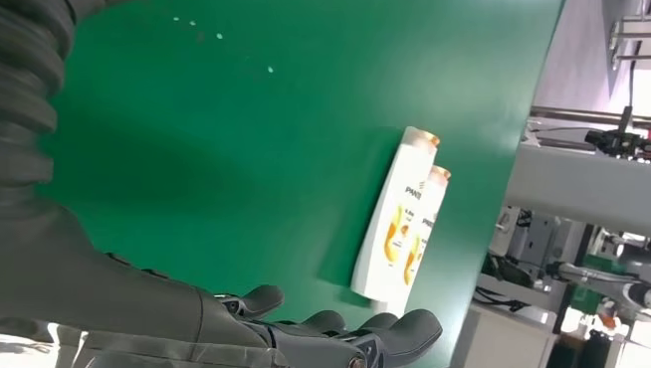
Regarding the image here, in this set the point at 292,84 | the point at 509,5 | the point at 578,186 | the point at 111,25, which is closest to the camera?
the point at 111,25

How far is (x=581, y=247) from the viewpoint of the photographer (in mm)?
2062

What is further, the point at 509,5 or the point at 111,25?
the point at 509,5

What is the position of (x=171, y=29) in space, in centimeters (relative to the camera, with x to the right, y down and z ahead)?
(-9.0, -9.0, 25.9)

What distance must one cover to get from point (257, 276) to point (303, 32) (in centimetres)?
20.0

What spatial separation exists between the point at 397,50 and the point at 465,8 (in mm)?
163

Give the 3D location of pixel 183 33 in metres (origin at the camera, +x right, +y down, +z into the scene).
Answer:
(-0.085, -0.090, 0.265)

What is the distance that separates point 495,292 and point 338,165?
245.6cm

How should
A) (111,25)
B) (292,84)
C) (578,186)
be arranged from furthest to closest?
(578,186), (292,84), (111,25)

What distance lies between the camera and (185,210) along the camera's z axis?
291 millimetres

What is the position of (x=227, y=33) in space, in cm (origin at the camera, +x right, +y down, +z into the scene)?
(-6.4, -9.8, 28.9)

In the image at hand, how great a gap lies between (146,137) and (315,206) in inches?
6.86

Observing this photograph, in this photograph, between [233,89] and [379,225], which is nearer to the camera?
[233,89]

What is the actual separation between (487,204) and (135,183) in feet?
2.155

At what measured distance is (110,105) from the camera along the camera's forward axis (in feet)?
0.789

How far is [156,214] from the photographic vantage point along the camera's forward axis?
0.899 ft

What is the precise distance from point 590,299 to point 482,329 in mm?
576

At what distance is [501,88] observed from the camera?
701 millimetres

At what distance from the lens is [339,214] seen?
430 mm

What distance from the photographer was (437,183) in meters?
0.510

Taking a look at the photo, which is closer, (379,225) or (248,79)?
(248,79)

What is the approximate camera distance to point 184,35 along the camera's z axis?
0.871 ft

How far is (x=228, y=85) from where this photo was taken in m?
0.298
